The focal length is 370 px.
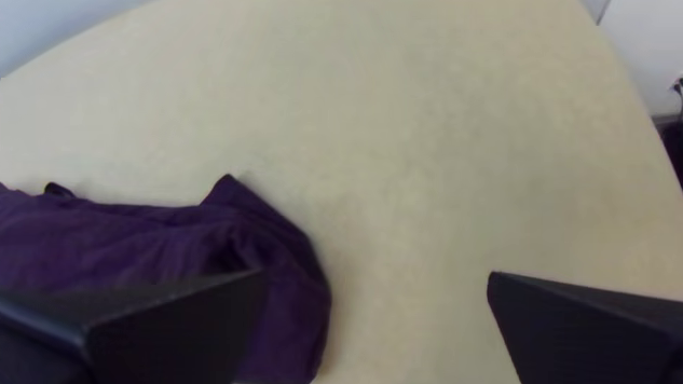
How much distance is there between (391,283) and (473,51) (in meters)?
0.228

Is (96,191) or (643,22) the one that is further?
(643,22)

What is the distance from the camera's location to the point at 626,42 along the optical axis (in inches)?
26.11

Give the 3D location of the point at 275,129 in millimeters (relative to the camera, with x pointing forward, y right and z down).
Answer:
(310, -57, -52)

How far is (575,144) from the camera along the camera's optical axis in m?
0.269

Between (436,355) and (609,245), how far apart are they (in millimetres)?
161

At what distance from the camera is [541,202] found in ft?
0.837

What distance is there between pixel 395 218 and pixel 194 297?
0.206 m

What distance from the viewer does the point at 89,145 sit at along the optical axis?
1.118 feet

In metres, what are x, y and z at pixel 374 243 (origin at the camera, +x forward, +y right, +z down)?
(0.262, 0.024, 0.036)

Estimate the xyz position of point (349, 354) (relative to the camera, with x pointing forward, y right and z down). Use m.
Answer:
(0.234, 0.003, 0.110)

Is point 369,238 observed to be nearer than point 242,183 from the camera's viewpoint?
Yes

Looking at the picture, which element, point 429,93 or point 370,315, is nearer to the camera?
point 370,315

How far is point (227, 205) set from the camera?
0.905ft

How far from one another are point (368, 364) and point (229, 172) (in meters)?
0.186

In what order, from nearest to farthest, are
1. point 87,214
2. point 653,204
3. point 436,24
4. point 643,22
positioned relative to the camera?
point 653,204 → point 87,214 → point 436,24 → point 643,22

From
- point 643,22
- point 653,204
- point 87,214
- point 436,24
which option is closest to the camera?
point 653,204

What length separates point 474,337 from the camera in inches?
8.91

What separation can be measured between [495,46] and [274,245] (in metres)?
0.272

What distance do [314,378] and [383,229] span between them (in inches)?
4.61

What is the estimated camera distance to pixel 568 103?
0.934 feet

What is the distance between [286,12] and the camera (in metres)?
0.372

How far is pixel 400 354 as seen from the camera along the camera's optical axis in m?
0.229
